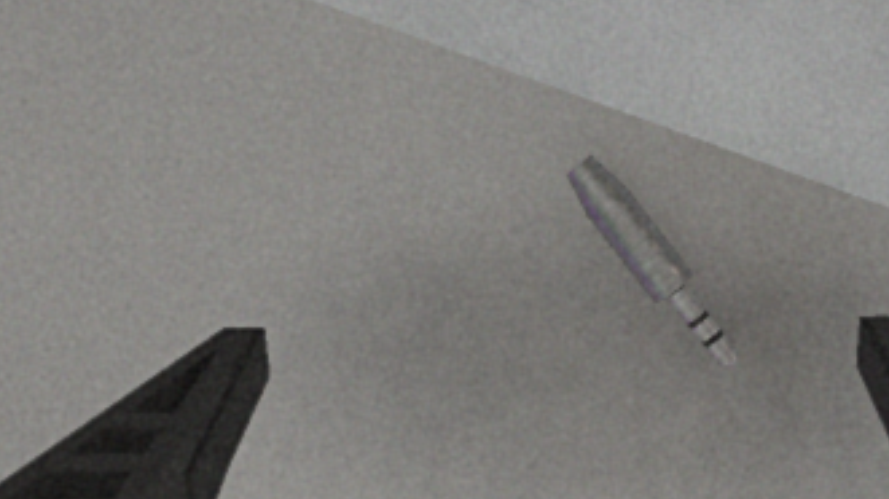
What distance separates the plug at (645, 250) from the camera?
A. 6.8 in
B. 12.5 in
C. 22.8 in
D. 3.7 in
A.
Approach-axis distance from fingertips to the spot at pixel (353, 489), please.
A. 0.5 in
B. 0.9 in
B.
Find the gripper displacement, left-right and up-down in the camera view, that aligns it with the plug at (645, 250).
right: 0.5 in; up: 0.0 in
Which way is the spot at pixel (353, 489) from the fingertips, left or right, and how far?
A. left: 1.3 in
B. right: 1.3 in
A.
